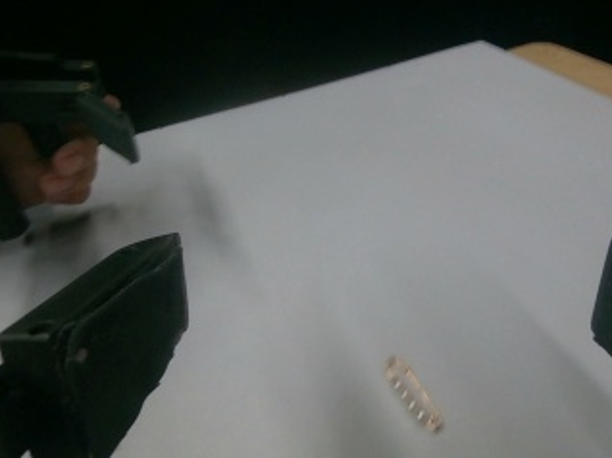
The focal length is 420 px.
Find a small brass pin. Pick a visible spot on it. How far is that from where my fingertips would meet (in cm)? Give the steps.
Where the fingertips would meet: pixel (378, 251), depth ≈ 11.2 cm
Small brass pin: pixel (414, 395), depth ≈ 19.0 cm
Forward = object depth - fingertip depth = 19.0 - 11.2 = 7.8 cm
Right of the fingertips ≈ 2.3 cm
Down from the fingertips ≈ 7.0 cm
Total distance = √(forward² + right² + down²) = √(7.8² + 2.3² + 7.0²) = 10.7 cm
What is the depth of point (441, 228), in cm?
26.8
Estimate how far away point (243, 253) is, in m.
0.267
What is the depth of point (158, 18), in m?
0.430
